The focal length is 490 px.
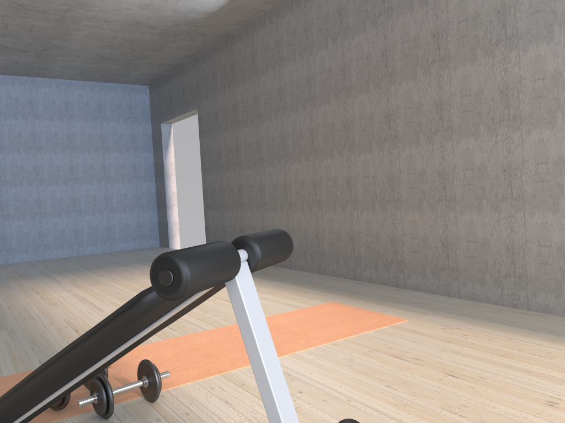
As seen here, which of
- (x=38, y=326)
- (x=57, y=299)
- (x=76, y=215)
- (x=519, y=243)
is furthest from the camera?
(x=76, y=215)

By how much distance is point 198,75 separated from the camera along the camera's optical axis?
6719 millimetres

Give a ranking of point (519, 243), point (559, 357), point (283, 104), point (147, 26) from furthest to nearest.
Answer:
1. point (147, 26)
2. point (283, 104)
3. point (519, 243)
4. point (559, 357)

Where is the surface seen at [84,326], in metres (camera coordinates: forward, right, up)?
(3.31, -1.34, -0.78)

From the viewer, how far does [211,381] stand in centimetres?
220

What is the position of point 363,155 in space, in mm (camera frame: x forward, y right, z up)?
(4173, 694, 482)

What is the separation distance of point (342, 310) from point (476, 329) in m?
0.90

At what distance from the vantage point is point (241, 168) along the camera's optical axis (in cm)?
593

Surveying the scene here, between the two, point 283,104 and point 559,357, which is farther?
point 283,104

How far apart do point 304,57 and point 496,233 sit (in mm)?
2559

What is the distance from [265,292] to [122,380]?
1905mm

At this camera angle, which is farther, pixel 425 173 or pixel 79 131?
pixel 79 131

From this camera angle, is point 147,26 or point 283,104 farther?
point 147,26

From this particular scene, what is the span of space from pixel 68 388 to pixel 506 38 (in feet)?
10.0

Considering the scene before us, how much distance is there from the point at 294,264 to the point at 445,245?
1.93 m

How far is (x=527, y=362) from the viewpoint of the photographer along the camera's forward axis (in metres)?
2.22

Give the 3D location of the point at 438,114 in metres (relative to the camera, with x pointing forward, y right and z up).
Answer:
(3.52, 1.12, 0.70)

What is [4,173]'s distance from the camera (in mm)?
7161

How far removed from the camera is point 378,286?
4055 millimetres

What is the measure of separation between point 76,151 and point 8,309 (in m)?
4.23

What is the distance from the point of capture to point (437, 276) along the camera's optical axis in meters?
3.63

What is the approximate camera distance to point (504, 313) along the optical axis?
3045mm

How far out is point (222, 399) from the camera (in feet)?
6.59
